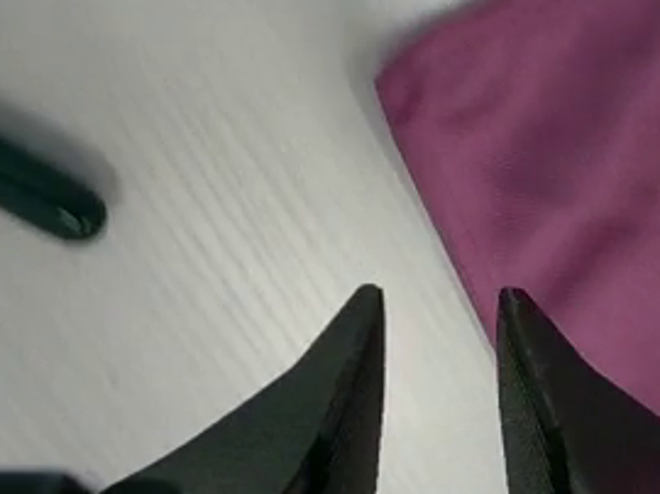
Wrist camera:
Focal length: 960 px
- Which is further off, the spot at (426, 465) or the spot at (35, 216)?
- the spot at (426, 465)
- what is distance of the spot at (534, 179) to the camera
- 20.6 centimeters
- I'd like the distance from the camera to the spot at (548, 91).
- 19.8 centimeters
- Work out how far the spot at (411, 101) is from the camera's viewpoint.
- 20.1 centimeters
- I'd like to know the distance between the spot at (389, 86) and the spot at (411, 101).
- 0.6 centimeters
- Along the viewing direction, how far away is the spot at (189, 179)?
- 20.9 centimeters
- What distance separates the spot at (35, 216) from the spot at (426, 465)?
- 10.7 centimeters
